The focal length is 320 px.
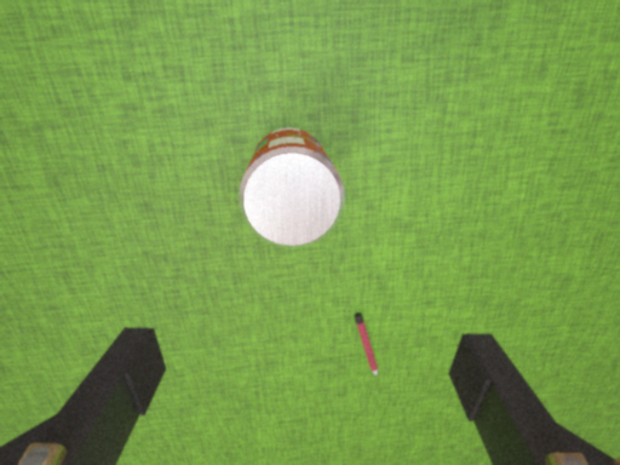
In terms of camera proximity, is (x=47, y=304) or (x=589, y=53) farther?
(x=47, y=304)

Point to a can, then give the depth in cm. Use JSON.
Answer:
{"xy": [291, 189], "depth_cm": 21.6}

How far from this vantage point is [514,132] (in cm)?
32.3

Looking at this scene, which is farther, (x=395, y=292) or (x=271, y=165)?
(x=395, y=292)

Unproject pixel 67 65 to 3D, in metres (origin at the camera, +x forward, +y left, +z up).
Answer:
(0.270, 0.205, 0.141)

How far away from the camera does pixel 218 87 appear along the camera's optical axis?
286mm

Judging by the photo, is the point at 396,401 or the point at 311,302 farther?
the point at 396,401

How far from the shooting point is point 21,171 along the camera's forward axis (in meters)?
0.303

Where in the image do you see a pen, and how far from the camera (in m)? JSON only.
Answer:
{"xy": [366, 342], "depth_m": 0.413}

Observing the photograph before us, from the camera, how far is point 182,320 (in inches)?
15.32

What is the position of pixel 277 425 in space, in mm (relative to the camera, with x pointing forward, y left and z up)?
(484, 49, -293)

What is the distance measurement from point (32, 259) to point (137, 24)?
26.5 centimetres

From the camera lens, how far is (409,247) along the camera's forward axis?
14.59 inches

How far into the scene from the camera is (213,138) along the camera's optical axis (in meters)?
0.304

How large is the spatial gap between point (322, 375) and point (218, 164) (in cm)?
31.8

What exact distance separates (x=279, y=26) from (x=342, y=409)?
0.495 m

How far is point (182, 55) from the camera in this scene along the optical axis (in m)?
0.273

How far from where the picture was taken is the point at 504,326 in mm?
434

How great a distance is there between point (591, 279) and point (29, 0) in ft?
2.134
